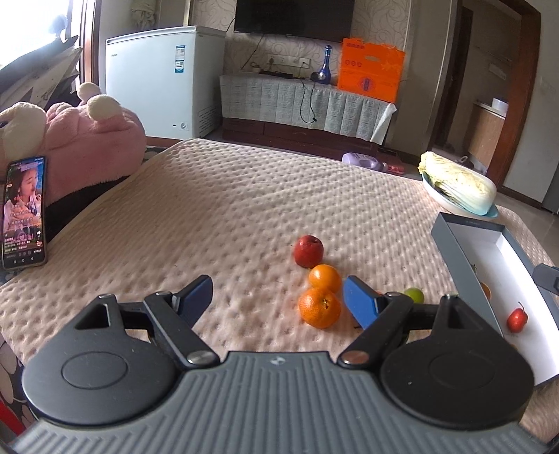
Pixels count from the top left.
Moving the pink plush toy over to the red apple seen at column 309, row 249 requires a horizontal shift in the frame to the right.
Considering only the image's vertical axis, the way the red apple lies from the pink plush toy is down.
